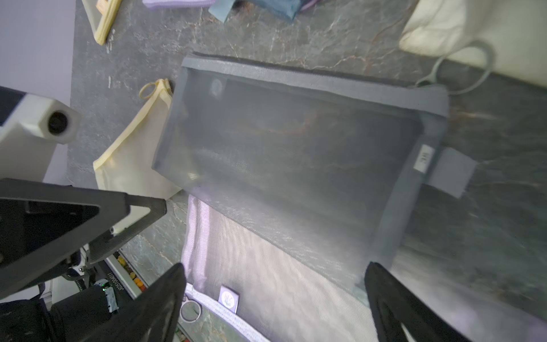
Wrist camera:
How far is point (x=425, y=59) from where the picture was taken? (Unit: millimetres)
110 mm

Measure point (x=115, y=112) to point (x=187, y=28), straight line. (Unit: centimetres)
18.4 cm

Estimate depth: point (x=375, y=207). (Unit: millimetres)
127 mm

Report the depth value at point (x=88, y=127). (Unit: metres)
0.349 m

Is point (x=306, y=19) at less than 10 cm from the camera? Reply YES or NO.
NO

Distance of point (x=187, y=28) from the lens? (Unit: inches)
8.1 in

